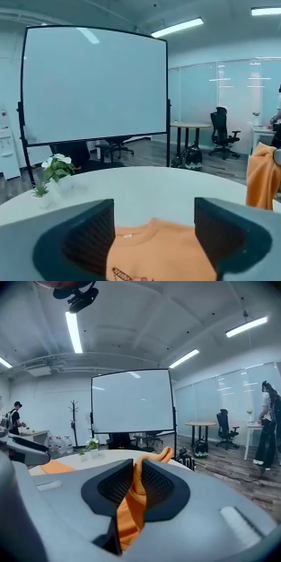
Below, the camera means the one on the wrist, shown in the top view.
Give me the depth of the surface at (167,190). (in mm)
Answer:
Approx. 497 mm
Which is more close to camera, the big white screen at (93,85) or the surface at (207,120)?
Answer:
The big white screen at (93,85)
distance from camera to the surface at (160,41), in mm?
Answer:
Approx. 1049 mm
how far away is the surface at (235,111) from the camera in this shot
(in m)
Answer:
Approx. 2.828 m
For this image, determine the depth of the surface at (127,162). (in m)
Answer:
Approx. 2.708 m
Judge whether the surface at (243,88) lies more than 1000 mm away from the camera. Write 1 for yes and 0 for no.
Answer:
1
